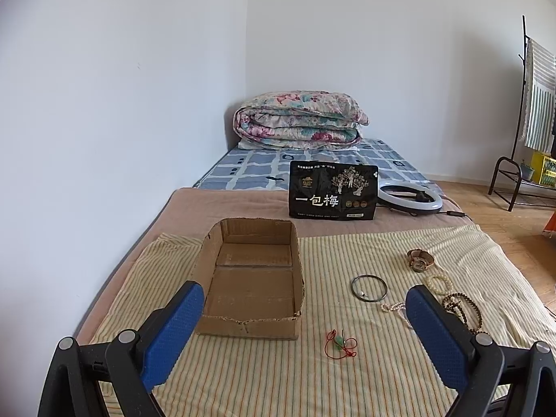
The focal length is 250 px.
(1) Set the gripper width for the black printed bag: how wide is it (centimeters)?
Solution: 15.2 cm.
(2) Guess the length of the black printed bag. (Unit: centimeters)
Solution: 23.9 cm.
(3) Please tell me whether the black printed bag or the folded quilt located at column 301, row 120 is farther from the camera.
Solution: The folded quilt.
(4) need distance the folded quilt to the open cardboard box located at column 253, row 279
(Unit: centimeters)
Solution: 106.8 cm.
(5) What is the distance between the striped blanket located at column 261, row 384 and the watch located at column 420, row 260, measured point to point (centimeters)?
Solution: 39.2 cm.
